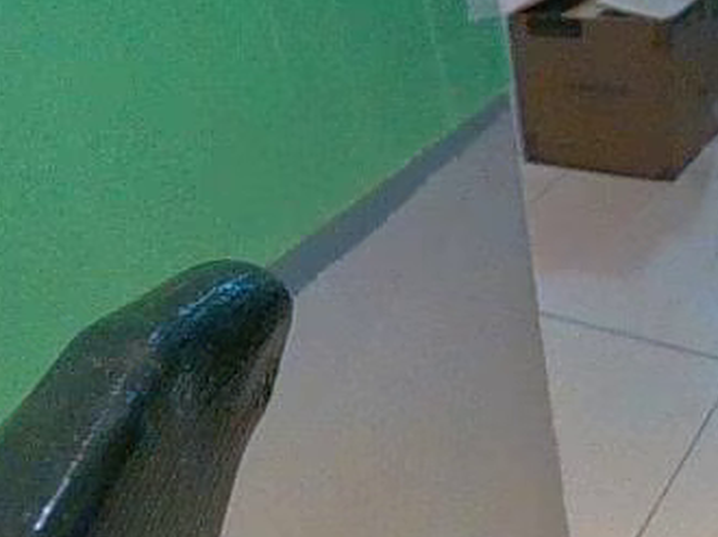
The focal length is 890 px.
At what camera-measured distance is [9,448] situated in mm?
68

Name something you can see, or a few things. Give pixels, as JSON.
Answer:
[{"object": "cardboard box", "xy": [621, 42]}]

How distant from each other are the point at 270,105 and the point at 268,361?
13.38 inches

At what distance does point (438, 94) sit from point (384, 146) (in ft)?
0.185

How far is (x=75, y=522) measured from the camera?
66mm

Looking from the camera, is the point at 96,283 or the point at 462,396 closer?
the point at 96,283

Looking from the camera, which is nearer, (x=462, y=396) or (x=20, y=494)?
(x=20, y=494)

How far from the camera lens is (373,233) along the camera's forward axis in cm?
50.1

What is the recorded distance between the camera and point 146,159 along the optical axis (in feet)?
1.242

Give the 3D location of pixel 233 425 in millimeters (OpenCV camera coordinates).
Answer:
(-12, 16, 91)

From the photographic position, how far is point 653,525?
936 millimetres

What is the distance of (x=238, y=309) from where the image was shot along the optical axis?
0.292ft

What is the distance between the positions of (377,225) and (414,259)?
0.045 meters

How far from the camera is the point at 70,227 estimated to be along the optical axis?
1.176 feet

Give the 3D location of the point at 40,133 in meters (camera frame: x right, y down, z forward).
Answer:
(-0.116, -0.050, 0.342)

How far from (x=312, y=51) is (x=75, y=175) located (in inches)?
5.41

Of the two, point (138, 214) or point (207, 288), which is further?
point (138, 214)

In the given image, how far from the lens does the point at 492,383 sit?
640mm
